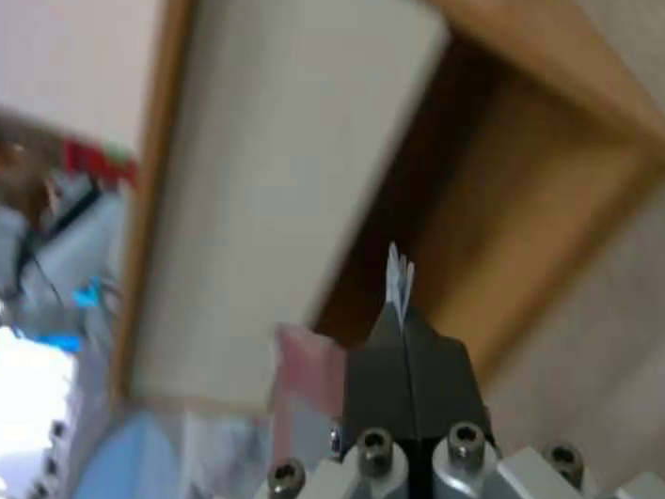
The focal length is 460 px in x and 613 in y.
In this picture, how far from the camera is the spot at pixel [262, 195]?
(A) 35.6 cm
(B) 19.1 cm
A
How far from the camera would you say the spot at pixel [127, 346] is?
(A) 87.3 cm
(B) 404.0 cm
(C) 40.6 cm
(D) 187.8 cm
C
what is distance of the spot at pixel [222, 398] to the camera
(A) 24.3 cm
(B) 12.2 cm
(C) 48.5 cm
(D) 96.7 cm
C
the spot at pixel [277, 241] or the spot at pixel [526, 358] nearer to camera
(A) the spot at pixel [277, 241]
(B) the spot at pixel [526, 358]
A
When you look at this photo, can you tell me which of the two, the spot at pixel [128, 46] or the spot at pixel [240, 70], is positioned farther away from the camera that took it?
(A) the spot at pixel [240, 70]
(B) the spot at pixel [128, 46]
B
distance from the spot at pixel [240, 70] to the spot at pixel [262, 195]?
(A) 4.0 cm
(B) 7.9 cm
B
